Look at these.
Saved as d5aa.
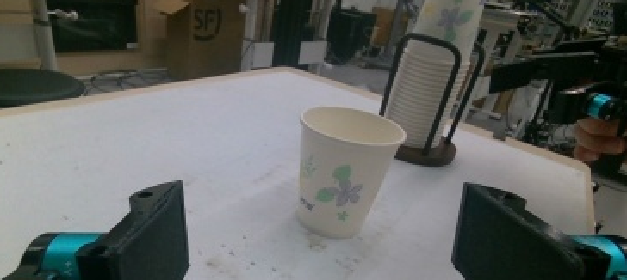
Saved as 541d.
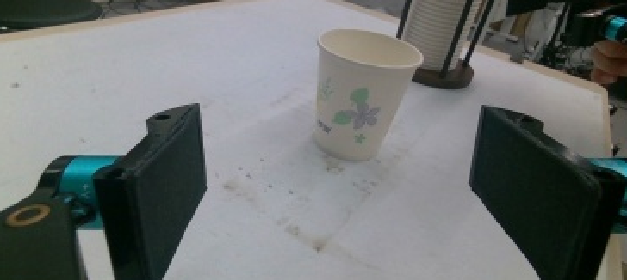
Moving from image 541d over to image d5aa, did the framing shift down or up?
up
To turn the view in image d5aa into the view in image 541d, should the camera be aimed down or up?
down
